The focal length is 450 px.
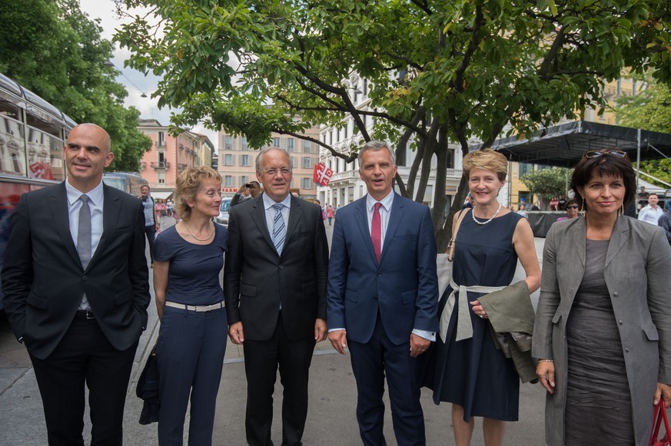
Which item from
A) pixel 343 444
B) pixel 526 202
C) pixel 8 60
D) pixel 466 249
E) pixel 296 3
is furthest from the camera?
pixel 526 202

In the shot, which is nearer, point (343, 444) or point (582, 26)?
point (343, 444)

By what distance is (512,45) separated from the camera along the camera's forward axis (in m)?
6.41

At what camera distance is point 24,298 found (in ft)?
7.60

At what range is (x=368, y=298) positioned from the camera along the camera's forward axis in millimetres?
2768

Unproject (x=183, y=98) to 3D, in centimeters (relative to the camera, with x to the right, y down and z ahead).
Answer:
(-171, -140, 504)

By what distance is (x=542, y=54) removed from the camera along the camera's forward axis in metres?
7.27

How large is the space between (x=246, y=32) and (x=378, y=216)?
2733 mm

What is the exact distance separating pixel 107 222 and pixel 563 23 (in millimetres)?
4763

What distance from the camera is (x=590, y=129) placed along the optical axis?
1412 centimetres

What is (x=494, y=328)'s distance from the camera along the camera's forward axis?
2.47 metres

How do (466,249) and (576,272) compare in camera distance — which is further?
(466,249)

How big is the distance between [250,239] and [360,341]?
95 centimetres

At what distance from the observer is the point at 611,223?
7.27 ft

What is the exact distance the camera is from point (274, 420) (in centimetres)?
356

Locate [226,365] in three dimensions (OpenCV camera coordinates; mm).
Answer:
(-1187, 1555, 4875)

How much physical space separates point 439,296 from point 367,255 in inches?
21.5

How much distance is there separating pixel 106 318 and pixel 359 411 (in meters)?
1.64

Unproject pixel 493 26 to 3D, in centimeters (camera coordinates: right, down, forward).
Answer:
(163, -202, 461)

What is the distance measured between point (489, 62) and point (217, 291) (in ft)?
14.0

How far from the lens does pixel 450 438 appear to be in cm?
331

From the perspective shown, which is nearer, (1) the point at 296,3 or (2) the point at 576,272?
(2) the point at 576,272

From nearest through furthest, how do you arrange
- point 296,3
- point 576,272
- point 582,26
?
point 576,272
point 582,26
point 296,3
